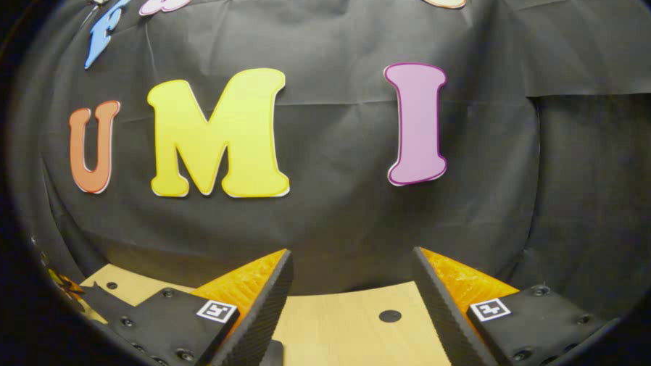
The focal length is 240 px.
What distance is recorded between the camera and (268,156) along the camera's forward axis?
50.3 centimetres

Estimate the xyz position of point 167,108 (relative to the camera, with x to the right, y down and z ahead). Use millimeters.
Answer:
(-401, -192, 455)

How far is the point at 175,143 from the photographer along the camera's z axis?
1.565ft

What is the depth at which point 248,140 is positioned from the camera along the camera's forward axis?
1.614 ft

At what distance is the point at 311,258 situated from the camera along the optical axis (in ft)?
1.889

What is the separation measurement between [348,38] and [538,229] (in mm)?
888

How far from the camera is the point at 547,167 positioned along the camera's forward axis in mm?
471

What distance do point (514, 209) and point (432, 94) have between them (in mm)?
486

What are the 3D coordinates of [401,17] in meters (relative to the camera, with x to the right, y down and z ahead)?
(0.199, -0.521, 0.464)

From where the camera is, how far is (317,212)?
53.8 centimetres

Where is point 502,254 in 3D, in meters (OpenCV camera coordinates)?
(0.580, 0.301, 0.584)

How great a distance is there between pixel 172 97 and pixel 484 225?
0.944 metres

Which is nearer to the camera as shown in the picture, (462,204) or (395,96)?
(395,96)

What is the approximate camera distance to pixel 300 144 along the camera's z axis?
50.4 centimetres

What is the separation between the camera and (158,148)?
1.555 ft

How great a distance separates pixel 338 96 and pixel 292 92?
0.107 meters

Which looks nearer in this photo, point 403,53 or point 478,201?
point 403,53

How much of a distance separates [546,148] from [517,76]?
0.278m

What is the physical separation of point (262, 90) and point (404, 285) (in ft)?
2.360

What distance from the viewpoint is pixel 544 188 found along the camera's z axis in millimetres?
490
